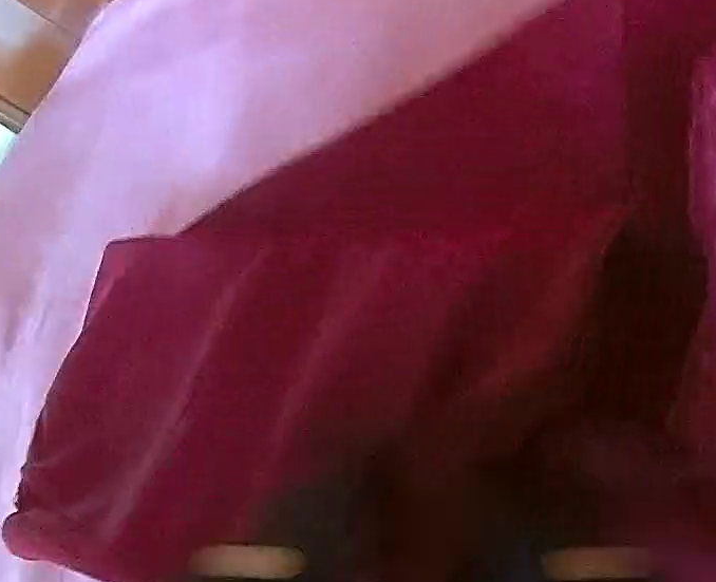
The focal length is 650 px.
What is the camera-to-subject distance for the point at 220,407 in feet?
0.538

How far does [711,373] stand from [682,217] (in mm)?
35

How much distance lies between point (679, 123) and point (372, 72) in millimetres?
149

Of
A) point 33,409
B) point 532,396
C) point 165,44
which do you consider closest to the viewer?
point 532,396

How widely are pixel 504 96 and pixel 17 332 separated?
350 millimetres

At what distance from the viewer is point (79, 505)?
0.572 ft

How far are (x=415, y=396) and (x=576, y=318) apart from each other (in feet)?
0.121

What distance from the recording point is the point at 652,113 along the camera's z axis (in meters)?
0.136

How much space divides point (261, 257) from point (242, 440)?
5.4cm

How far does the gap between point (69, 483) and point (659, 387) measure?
169 mm

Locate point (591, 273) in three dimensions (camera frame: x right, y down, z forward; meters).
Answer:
(0.048, -0.004, 0.127)

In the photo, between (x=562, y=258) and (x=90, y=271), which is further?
(x=90, y=271)

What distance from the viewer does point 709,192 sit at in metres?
0.116

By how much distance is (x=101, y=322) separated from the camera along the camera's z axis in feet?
0.698

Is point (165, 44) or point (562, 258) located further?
point (165, 44)

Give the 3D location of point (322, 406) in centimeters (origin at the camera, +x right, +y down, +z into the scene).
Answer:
(-0.8, 2.6, 14.6)

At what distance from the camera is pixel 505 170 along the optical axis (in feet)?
0.529

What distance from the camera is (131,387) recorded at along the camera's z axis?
0.193m

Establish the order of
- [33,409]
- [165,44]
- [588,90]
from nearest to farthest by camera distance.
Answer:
[588,90] < [33,409] < [165,44]

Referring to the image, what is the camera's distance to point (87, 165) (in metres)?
0.420

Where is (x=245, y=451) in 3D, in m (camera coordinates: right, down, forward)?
(-0.028, 0.040, 0.155)

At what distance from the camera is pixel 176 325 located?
0.196 m

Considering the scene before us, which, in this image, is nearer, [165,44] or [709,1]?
[709,1]
